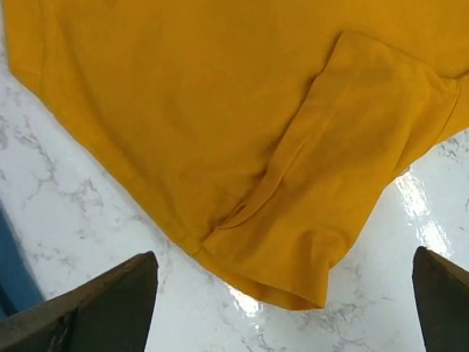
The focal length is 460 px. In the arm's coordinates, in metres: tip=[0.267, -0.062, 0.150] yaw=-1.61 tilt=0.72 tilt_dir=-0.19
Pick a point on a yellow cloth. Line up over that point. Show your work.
Yellow cloth: pixel (254, 72)
Spot straight below the gripper: (258, 200)
Error right in the image ≈ -0.001 m
Error up in the image ≈ 0.075 m
Image right, in the arm's axes = (cos(yaw), sin(yaw)) = (cos(-1.61), sin(-1.61)) = (-0.039, -0.999)
Image up, in the arm's axes = (-sin(yaw), cos(yaw)) = (0.999, -0.039)
Move = error right × image right + error up × image up = -0.001 × (-0.039, -0.999) + 0.075 × (0.999, -0.039) = (0.075, -0.002) m
Target = tip + move = (0.267, -0.062) + (0.075, -0.002) = (0.342, -0.064) m
Length of the move = √(0.075² + (-0.002)²) = 0.075 m
Already lined up (within 0.02 m)? 0.075 ≥ 0.02, so no
